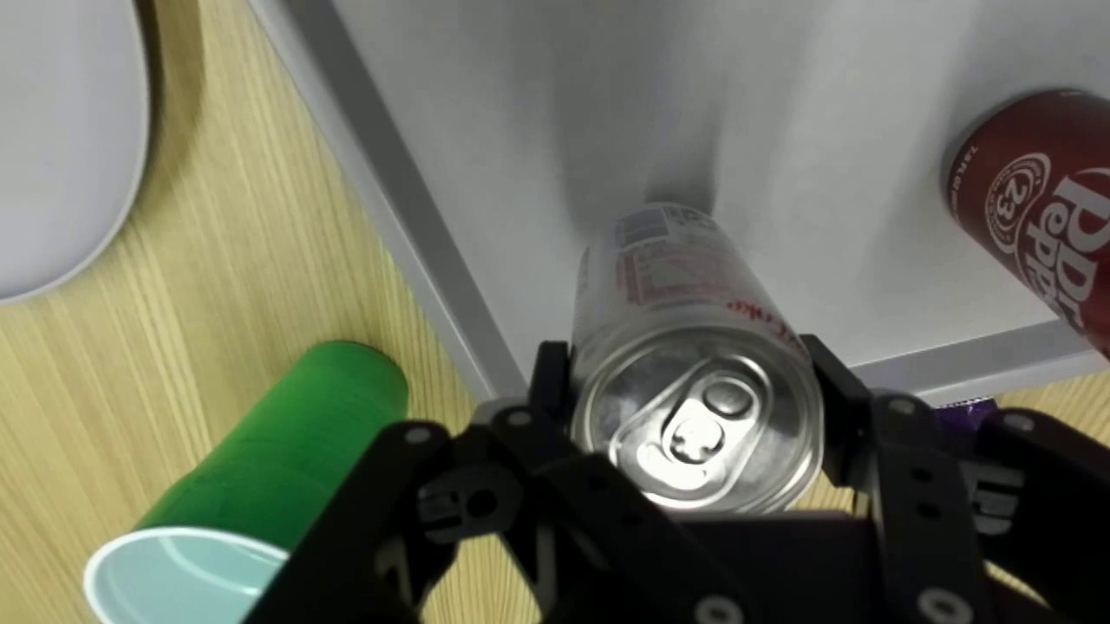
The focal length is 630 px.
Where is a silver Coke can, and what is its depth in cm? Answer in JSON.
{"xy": [681, 269], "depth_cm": 15.7}
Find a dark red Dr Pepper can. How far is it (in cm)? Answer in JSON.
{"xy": [1040, 207], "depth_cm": 18.3}
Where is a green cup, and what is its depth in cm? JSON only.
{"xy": [286, 442], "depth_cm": 22.8}
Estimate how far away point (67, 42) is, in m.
0.225
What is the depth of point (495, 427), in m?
0.118
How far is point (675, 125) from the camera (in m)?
0.230
